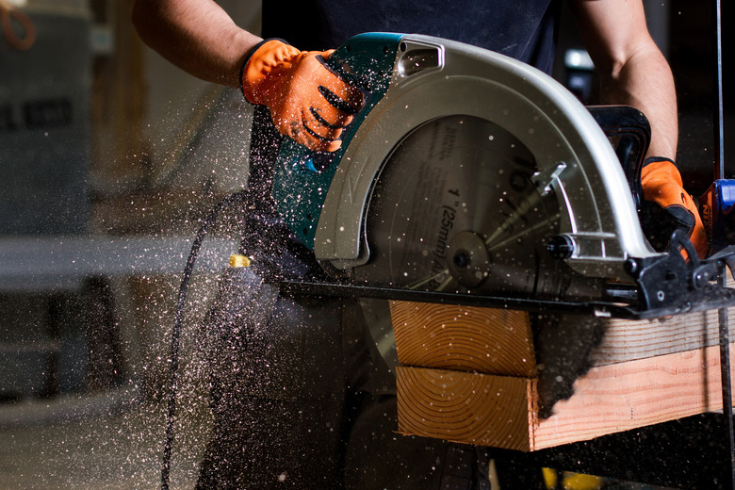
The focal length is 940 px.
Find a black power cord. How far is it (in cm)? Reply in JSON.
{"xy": [175, 334], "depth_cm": 138.0}
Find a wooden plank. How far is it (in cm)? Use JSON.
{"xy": [634, 397], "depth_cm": 88.6}
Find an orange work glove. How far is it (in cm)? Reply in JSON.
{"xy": [301, 93], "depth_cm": 100.4}
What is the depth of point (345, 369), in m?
1.14
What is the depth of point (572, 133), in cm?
82.4
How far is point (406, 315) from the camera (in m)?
0.92
